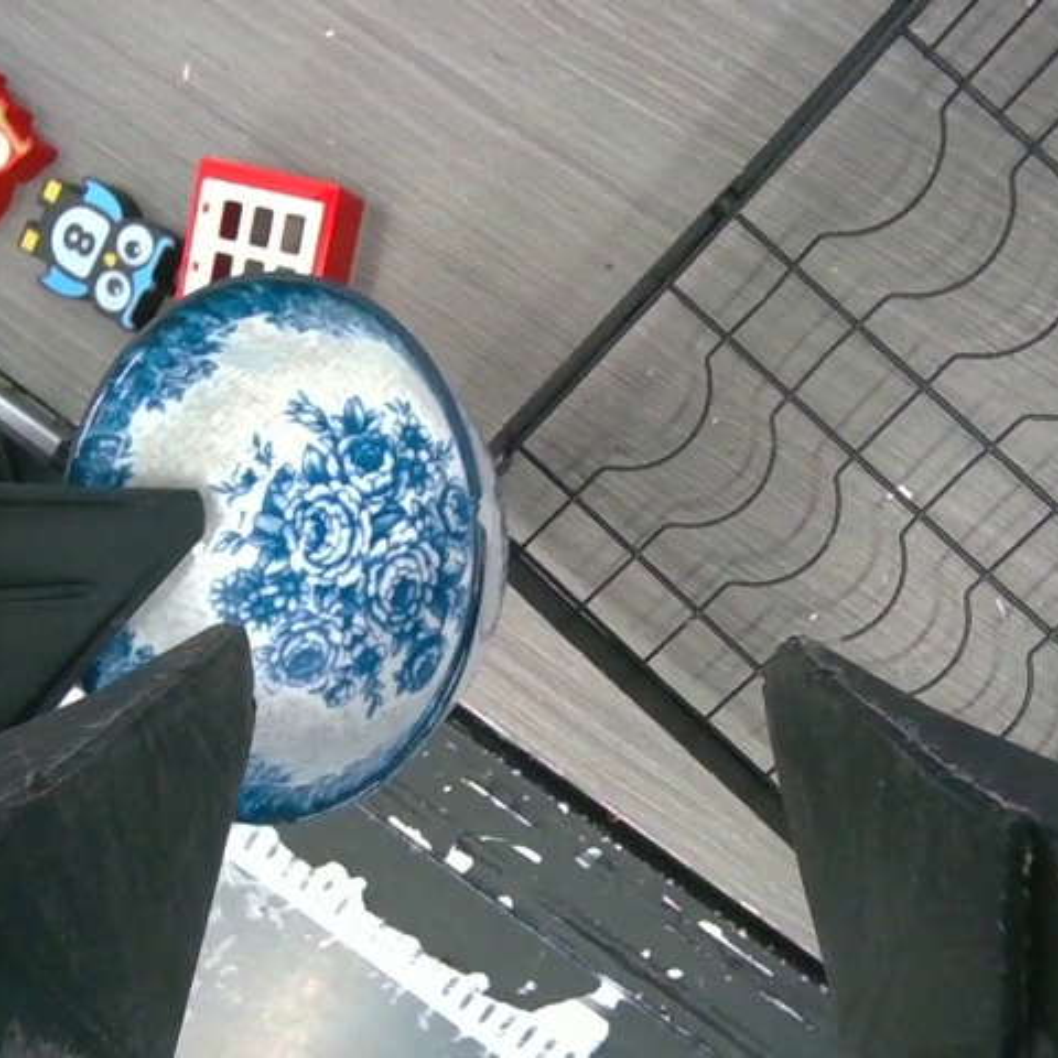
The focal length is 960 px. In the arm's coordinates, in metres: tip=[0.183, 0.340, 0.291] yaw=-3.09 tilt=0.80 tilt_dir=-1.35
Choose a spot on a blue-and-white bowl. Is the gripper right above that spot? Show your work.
Blue-and-white bowl: pixel (274, 406)
Spot straight below the gripper: (624, 531)
Error right in the picture ≈ -0.077 m
Error up in the picture ≈ 0.044 m
Picture right, in the arm's axes = (cos(yaw), sin(yaw)) = (cos(-3.09), sin(-3.09)) = (-0.999, -0.052)
Picture up, in the arm's axes = (-sin(yaw), cos(yaw)) = (0.052, -0.999)
Move = error right × picture right + error up × picture up = -0.077 × (-0.999, -0.052) + 0.044 × (0.052, -0.999) = (0.079, -0.040) m
Target = tip + move = (0.183, 0.340) + (0.079, -0.040) = (0.262, 0.300) m
Length of the move = √(0.079² + (-0.040)²) = 0.089 m
Lined up (within 0.02 m)? 0.089 ≥ 0.02, so no
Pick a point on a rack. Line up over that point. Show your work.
Rack: pixel (1041, 446)
Spot straight below the gripper: (624, 531)
Error right in the picture ≈ 0.164 m
Error up in the picture ≈ 0.037 m
Picture right, in the arm's axes = (cos(yaw), sin(yaw)) = (cos(-3.09), sin(-3.09)) = (-0.999, -0.052)
Picture up, in the arm's axes = (-sin(yaw), cos(yaw)) = (0.052, -0.999)
Move = error right × picture right + error up × picture up = 0.164 × (-0.999, -0.052) + 0.037 × (0.052, -0.999) = (-0.162, -0.045) m
Target = tip + move = (0.183, 0.340) + (-0.162, -0.045) = (0.021, 0.295) m
Length of the move = √((-0.162)² + (-0.045)²) = 0.168 m
Lined up before the move (within 0.02 m)? 0.168 ≥ 0.02, so no
